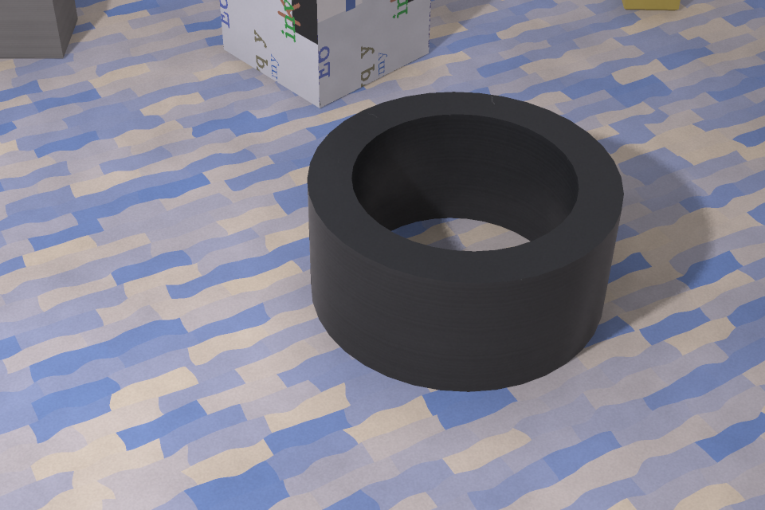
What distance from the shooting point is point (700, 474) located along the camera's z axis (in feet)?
1.169

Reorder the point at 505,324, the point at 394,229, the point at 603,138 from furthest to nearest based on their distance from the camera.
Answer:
the point at 603,138, the point at 394,229, the point at 505,324

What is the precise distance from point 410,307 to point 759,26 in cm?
29.8

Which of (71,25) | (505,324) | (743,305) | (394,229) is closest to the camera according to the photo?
(505,324)

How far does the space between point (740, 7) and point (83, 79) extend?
0.322m

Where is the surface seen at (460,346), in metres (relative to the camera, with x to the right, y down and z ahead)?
(0.025, 0.029, 0.367)

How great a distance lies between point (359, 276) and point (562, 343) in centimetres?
7.2

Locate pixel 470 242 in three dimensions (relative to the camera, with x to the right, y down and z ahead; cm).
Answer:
(3.3, -0.5, 43.9)

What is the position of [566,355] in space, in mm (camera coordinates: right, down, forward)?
(62, 33, 388)

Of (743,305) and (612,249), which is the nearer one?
(612,249)

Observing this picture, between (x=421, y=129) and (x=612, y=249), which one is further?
(x=421, y=129)

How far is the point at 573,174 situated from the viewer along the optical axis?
39.6 centimetres

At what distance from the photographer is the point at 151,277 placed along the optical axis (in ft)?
1.382

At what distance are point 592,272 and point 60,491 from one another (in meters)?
0.178

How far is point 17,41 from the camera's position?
1.730ft

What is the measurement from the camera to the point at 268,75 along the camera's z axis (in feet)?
1.716

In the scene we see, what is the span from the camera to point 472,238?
440mm

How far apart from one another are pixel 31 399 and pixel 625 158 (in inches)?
9.99

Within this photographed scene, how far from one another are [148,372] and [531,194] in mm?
152

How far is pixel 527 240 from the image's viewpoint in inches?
17.33

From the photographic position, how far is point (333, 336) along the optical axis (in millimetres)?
397

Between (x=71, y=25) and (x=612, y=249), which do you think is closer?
(x=612, y=249)

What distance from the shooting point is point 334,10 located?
18.94 inches
